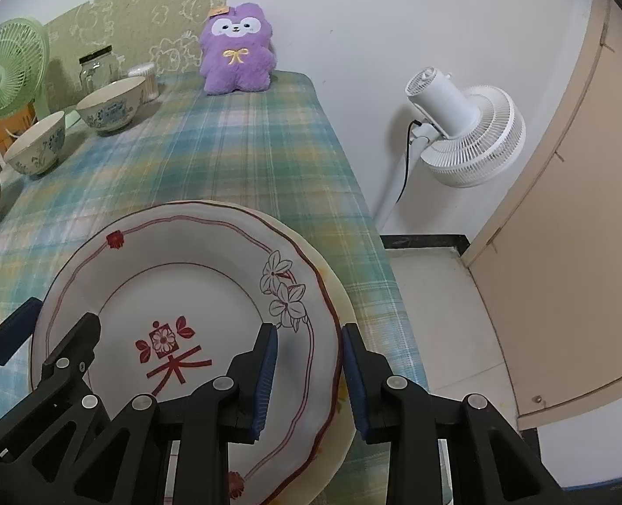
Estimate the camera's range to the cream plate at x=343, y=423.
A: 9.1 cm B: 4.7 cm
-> A
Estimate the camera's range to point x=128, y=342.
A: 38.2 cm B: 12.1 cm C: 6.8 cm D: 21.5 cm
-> B
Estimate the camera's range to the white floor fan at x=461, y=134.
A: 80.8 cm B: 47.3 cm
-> B
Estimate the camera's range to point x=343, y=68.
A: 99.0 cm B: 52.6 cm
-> B
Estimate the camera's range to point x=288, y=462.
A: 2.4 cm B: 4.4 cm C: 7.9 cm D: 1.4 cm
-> C
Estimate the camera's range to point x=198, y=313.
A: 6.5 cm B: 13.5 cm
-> B
